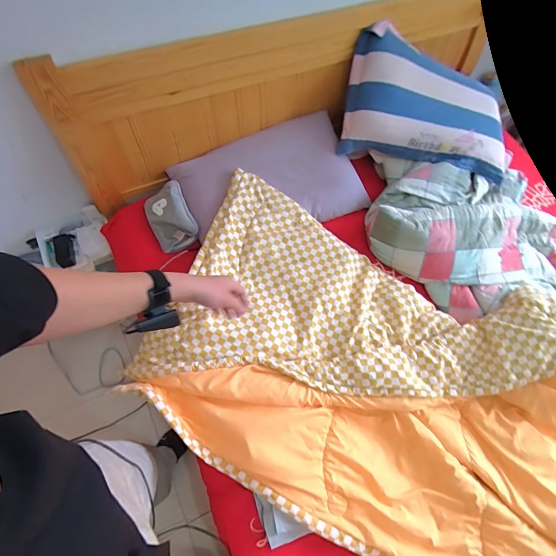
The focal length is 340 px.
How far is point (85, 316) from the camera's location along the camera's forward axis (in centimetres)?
46.8

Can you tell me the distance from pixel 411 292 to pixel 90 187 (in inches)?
46.45

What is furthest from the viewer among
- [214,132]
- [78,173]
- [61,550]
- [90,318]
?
[214,132]

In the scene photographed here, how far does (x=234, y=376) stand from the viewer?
99.3cm

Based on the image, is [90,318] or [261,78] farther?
[261,78]

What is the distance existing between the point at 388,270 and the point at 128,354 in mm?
1167

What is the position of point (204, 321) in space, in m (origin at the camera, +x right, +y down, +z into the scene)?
(-0.230, 0.137, 1.053)

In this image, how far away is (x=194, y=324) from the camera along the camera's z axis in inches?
41.32

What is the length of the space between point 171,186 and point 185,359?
0.62 meters

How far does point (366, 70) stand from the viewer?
4.707 ft

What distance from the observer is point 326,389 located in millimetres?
1030

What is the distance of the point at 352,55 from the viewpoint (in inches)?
56.46

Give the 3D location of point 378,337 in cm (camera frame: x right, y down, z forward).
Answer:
(33.2, 19.8, 111.7)

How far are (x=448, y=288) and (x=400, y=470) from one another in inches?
25.70

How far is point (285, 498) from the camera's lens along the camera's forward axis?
88.5 cm

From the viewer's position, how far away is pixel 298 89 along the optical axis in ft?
4.67

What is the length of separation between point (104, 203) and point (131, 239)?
18.5 cm

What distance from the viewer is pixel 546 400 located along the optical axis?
102.9cm

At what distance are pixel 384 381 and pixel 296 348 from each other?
28.3 cm

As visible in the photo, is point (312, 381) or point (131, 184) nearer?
point (312, 381)

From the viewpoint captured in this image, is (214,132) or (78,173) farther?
(214,132)

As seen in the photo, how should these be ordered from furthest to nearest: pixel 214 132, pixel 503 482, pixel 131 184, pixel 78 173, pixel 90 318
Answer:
pixel 214 132 → pixel 131 184 → pixel 78 173 → pixel 503 482 → pixel 90 318

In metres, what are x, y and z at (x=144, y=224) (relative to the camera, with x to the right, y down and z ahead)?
(-0.477, -0.192, 1.208)
